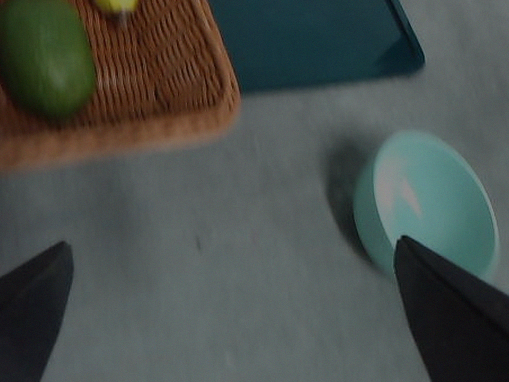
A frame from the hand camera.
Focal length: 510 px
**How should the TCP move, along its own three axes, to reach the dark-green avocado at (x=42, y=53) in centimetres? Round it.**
11 centimetres to the left, 1 centimetre up and 18 centimetres forward.

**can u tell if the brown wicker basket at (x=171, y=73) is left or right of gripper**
Left.

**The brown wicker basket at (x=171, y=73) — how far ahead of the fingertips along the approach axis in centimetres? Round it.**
Around 25 centimetres.

